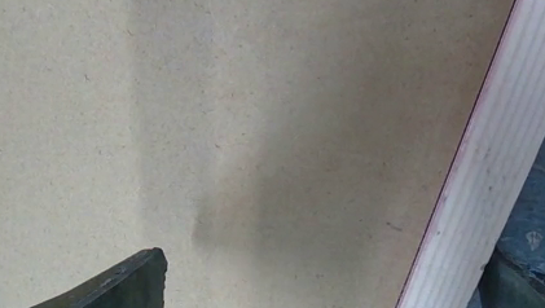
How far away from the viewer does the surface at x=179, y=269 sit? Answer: Roughly 18.2 cm.
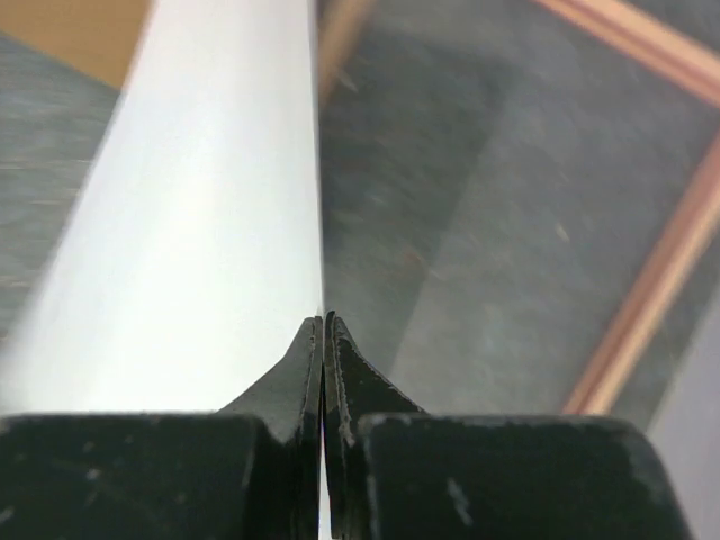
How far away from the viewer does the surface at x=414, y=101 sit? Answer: Roughly 37.2 cm.
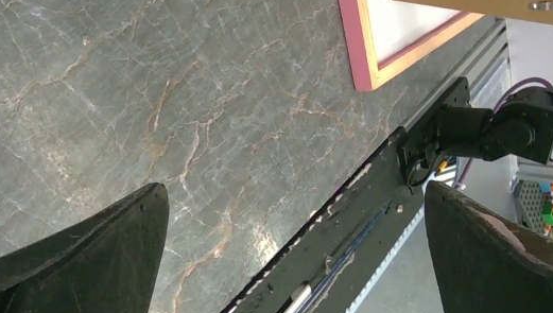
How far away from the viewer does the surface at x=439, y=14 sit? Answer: Roughly 55.2 cm.
